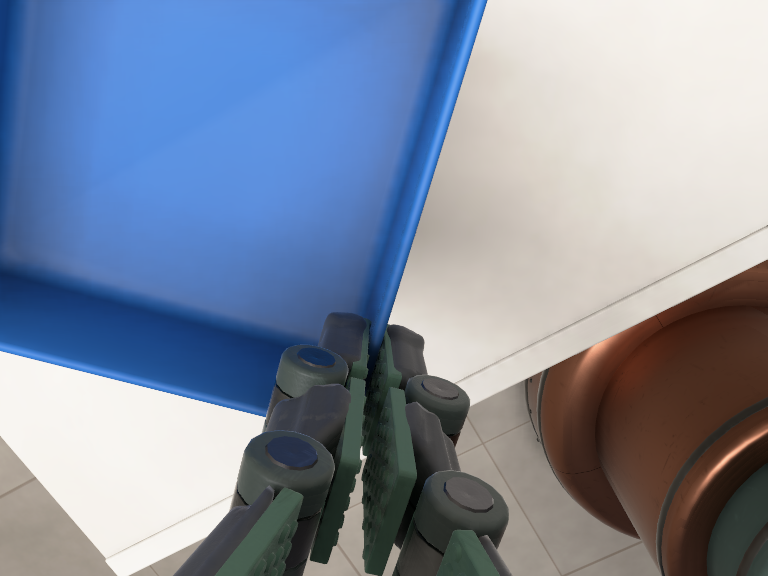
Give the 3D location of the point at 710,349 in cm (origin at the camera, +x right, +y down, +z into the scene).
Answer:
(42.0, 7.9, 81.4)

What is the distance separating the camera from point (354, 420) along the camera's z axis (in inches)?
5.01

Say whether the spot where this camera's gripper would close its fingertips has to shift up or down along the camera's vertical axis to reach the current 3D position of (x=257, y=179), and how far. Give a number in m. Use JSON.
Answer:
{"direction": "up", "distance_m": 0.061}

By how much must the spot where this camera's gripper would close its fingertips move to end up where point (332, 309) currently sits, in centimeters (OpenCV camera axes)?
(-1.2, -1.9, 4.5)

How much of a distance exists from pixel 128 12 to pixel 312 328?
0.112m

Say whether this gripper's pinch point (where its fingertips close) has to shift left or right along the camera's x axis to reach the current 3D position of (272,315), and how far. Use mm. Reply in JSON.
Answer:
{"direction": "left", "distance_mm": 33}

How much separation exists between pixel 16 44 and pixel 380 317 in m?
0.136

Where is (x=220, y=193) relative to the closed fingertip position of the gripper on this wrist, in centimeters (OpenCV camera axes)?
(-4.7, -5.7, 3.3)

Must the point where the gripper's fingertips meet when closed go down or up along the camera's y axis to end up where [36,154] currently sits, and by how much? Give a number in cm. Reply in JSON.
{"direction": "up", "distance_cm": 6.8}

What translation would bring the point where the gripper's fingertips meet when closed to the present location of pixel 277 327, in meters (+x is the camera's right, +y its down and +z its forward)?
(-0.031, -0.013, 0.047)

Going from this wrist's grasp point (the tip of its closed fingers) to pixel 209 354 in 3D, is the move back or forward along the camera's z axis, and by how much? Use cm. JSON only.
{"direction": "forward", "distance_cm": 2.5}

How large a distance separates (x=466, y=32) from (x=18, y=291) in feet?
0.510

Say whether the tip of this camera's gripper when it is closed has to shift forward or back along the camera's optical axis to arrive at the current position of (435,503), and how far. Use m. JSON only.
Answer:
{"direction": "back", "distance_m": 0.062}

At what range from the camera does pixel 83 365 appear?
171 mm

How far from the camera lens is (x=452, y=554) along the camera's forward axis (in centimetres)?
10.2

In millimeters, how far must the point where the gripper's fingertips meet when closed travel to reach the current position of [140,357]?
66

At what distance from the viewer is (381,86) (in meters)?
0.193

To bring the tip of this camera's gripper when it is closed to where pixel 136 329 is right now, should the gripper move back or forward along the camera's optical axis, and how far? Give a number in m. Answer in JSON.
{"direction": "forward", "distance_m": 0.026}

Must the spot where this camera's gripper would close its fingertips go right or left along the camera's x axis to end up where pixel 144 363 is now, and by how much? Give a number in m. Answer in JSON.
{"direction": "left", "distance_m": 0.063}

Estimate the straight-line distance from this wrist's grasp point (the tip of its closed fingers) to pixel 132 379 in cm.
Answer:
6.3
